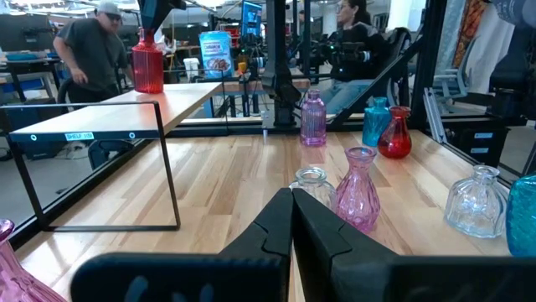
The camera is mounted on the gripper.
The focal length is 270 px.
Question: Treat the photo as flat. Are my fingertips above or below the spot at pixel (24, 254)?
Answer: above

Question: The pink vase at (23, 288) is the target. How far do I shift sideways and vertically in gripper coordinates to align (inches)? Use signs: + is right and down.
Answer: -6.6, 3.4

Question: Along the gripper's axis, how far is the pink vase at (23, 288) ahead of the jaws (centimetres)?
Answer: 3.5

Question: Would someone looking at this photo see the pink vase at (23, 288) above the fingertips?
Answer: no

